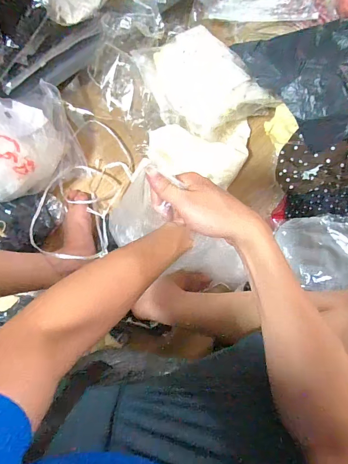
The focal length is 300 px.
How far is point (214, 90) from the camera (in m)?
0.65
